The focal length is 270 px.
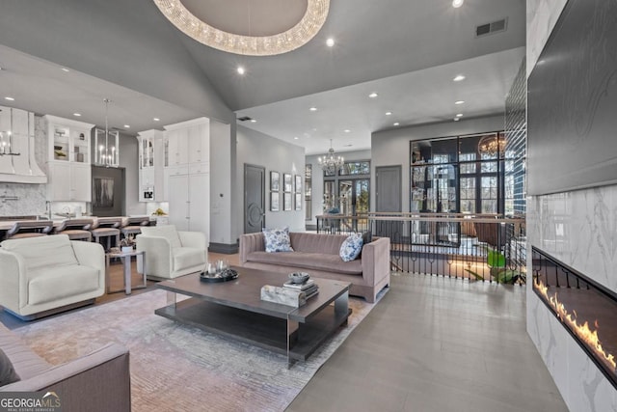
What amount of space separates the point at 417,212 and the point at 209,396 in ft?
24.1

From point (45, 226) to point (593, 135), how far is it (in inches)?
279

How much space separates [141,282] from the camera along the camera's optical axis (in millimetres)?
4258

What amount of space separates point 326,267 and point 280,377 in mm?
1842

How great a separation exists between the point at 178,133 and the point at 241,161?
73.4 inches

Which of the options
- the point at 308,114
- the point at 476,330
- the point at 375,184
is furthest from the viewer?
the point at 375,184

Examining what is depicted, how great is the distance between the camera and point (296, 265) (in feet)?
12.9

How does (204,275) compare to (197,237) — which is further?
(197,237)

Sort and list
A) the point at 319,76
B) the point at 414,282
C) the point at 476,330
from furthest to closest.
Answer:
the point at 319,76
the point at 414,282
the point at 476,330

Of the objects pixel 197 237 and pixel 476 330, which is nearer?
pixel 476 330

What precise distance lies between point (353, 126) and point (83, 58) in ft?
20.3

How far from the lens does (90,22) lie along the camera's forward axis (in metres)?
4.34

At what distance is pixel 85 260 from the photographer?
3.39 meters

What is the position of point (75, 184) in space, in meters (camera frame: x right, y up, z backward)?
(-6.20, 0.56, -7.20)

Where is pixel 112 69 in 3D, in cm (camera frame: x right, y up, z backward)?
(-337, 233, -464)

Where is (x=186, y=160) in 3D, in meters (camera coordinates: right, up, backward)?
(-3.37, 1.25, -7.48)

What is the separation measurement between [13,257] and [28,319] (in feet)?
2.24

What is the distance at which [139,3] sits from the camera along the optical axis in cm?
477

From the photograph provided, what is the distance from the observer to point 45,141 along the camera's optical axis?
675 cm

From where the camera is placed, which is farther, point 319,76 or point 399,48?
point 319,76

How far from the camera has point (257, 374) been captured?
1976 millimetres

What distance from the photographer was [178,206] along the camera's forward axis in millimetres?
7625

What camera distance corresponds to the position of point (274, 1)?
4355 mm
